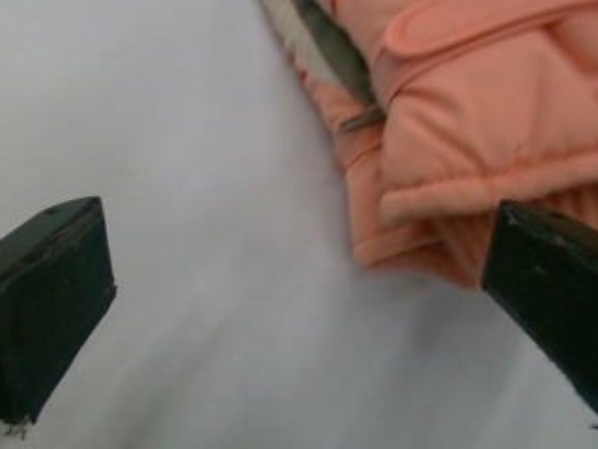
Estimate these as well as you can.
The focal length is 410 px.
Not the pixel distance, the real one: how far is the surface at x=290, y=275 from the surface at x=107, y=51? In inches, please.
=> The distance is about 5.6 inches.
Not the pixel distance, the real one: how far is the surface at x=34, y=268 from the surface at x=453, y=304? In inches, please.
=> The distance is about 6.8 inches.
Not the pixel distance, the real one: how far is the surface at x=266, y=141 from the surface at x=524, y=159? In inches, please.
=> The distance is about 4.5 inches.
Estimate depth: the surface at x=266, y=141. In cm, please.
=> Close to 19.7 centimeters.
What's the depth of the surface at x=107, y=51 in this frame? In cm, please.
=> I'd estimate 19.5 centimeters.
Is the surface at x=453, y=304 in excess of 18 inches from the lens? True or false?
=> false
